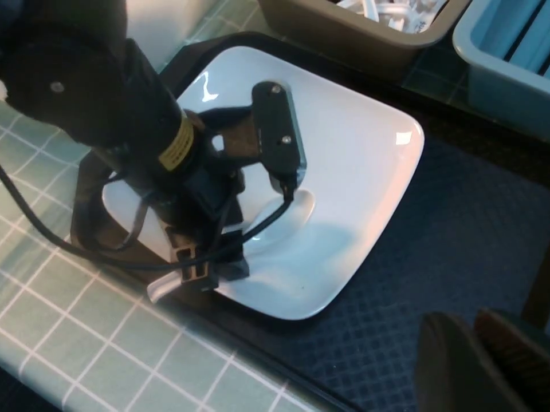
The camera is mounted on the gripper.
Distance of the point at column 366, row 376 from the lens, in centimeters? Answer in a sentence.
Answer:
Looking through the camera, the point at column 366, row 376 is about 40.0 cm away.
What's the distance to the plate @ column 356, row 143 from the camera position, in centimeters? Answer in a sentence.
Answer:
In this image, the depth of the plate @ column 356, row 143 is roughly 49.6 cm.
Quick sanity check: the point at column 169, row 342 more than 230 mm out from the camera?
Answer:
yes
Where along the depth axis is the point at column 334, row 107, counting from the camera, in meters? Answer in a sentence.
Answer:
The point at column 334, row 107 appears at a camera distance of 0.515 m.
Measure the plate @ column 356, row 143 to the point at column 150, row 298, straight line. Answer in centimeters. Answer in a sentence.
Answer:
The Euclidean distance from the plate @ column 356, row 143 to the point at column 150, row 298 measures 23.6 cm.
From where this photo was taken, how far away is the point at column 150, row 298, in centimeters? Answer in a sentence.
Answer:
From the lens, the point at column 150, row 298 is about 41.7 cm away.
